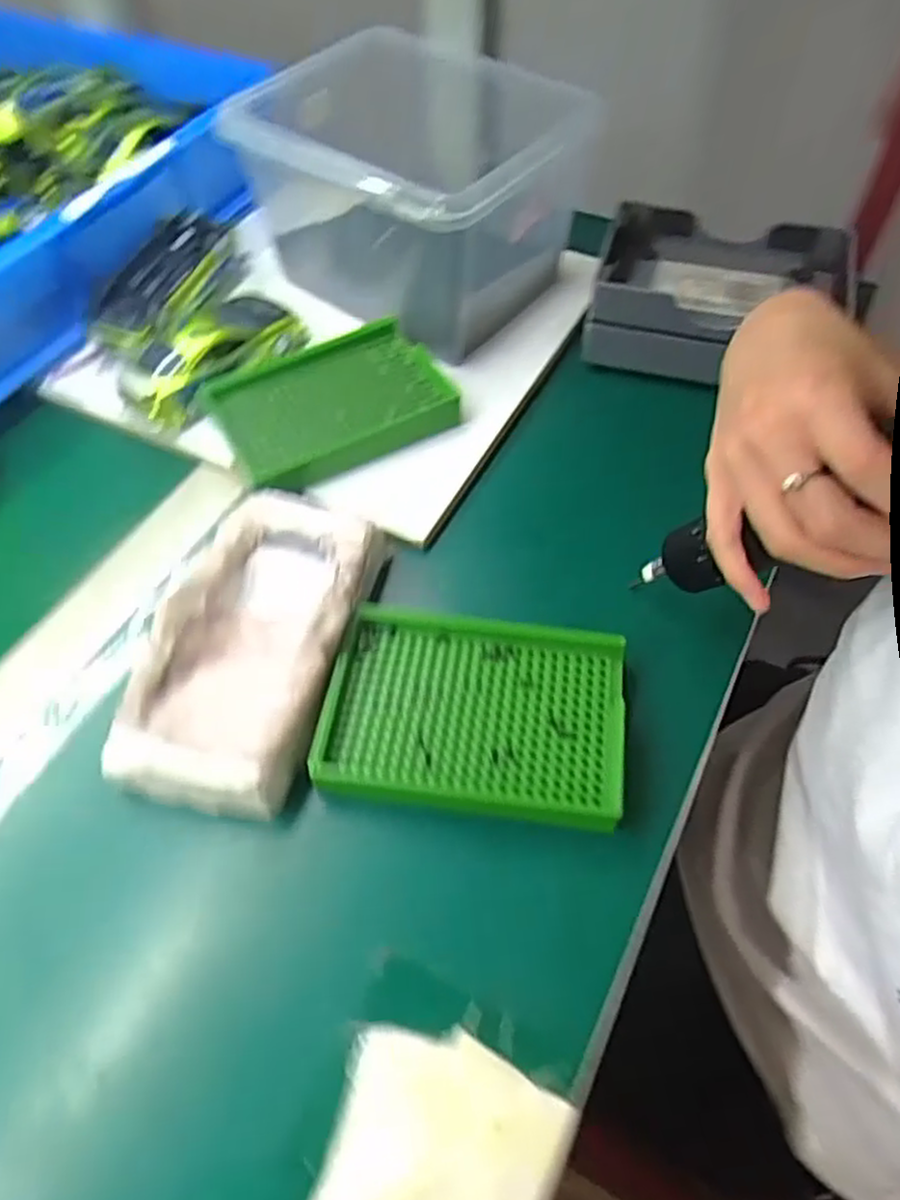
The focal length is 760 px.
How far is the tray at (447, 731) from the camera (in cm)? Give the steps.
Edge pixels: (324, 698), (626, 735)
True span: about 14.3 cm
Span in pixels = sqrt((626 - 324)^2 + (735 - 698)^2) = 304 px
Distance from the camera = focal length * true span / span in pixels = 760 * 14.3 / 304 = 35.8 cm
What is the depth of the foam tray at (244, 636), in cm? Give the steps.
Edge pixels: (305, 500), (183, 807)
True span: about 16.3 cm
Span in pixels = sqrt((305 - 183)^2 + (807 - 500)^2) = 330 px
Distance from the camera = focal length * true span / span in pixels = 760 * 16.3 / 330 = 37.5 cm
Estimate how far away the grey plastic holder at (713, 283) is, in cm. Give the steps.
Edge pixels: (597, 275), (854, 308)
True span: about 16.9 cm
Span in pixels = sqrt((854 - 597)^2 + (308 - 275)^2) = 259 px
Distance from the camera = focal length * true span / span in pixels = 760 * 16.9 / 259 = 49.6 cm
